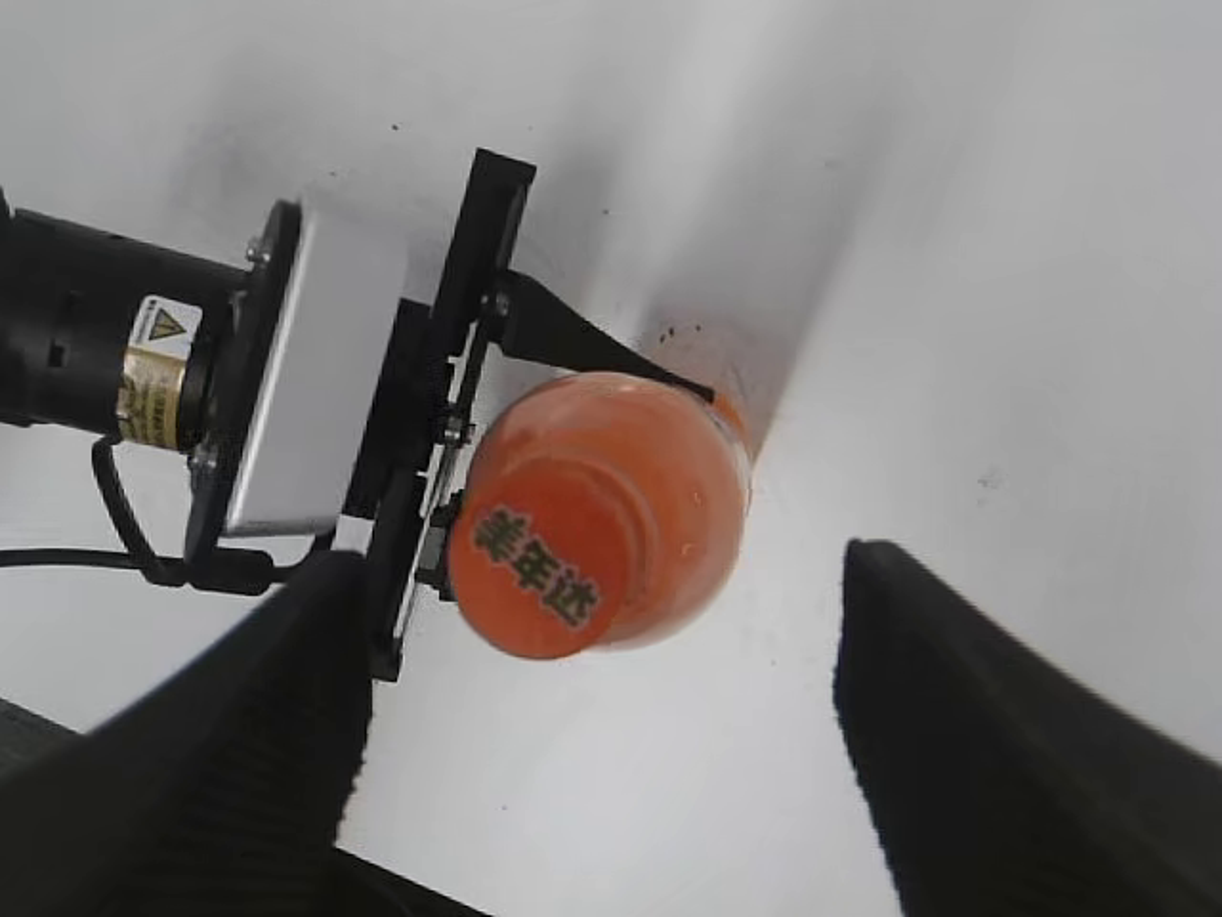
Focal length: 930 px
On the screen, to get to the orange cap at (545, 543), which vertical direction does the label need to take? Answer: down
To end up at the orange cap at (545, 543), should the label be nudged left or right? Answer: right
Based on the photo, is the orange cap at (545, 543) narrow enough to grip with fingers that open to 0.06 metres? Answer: Yes.
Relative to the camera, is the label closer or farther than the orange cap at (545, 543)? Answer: farther
